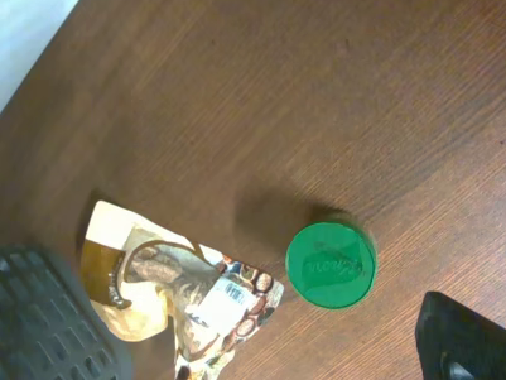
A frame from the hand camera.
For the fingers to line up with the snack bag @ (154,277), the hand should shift 2in left.
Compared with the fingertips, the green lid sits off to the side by 4in right.
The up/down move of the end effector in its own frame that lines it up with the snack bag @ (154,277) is 8in down.
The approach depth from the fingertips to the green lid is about 7in.
